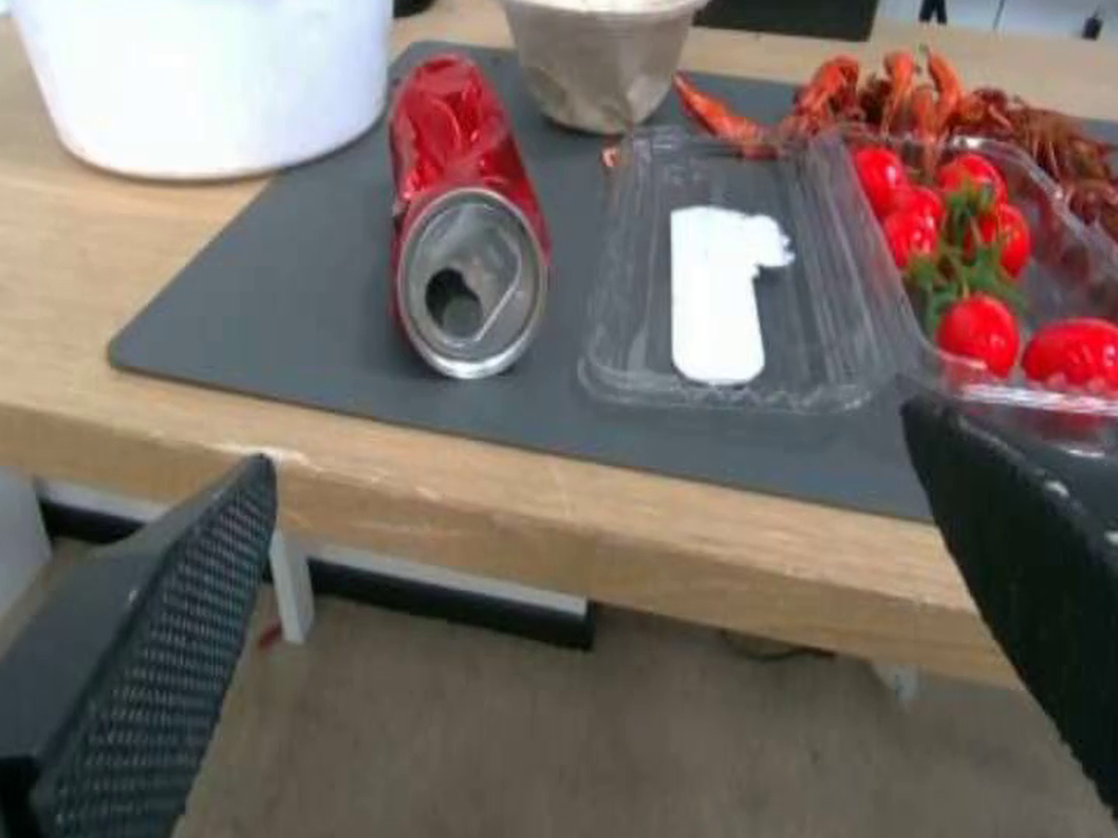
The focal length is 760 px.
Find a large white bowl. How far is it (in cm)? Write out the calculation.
Location: (207, 33)
Edge pixels: (24, 42), (389, 22)
Size in the image = √((389 − 24)² + (42 − 22)²) = 366 px
Real size ≈ 18.4 cm
Distance from the camera = focal length × real size / size in the image = 760 × 18.4 / 366 = 38.2 cm
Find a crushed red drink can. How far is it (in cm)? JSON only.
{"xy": [472, 256], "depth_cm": 26.8}
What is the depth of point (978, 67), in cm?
63.6
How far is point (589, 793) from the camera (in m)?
1.02
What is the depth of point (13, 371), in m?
0.28
